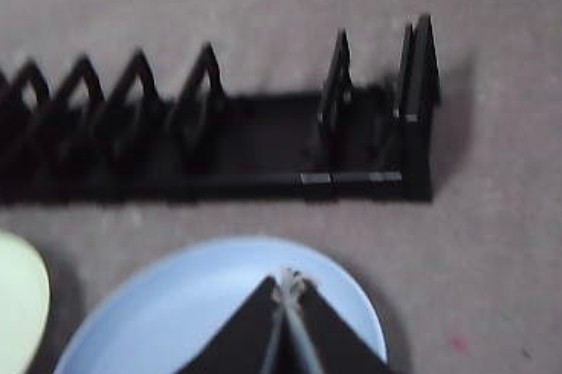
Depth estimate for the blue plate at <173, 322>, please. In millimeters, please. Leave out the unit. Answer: 459
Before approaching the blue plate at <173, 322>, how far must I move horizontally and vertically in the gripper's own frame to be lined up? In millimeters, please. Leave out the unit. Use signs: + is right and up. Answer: [-78, -195]
